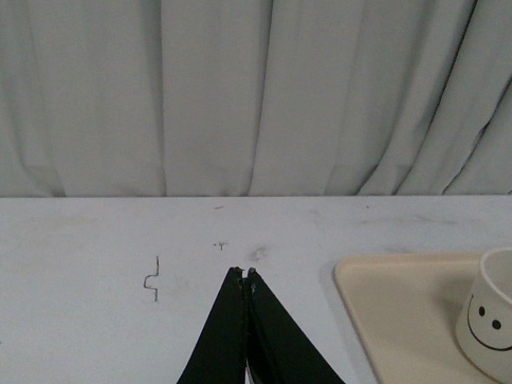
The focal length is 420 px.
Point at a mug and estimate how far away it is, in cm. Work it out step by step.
Position in the image: (499, 317)
Opposite edges: (495, 250), (495, 379)
Size in pixels = 379 - 250 = 129 px
True size ~ 10.7 cm
Depth = focal length * true size / size in pixels = 420 * 10.7 / 129 = 34.8 cm
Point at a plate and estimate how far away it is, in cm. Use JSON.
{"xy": [396, 324], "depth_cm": 41.1}
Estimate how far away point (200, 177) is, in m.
0.582
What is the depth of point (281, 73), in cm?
48.2
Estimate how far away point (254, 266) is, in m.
0.487
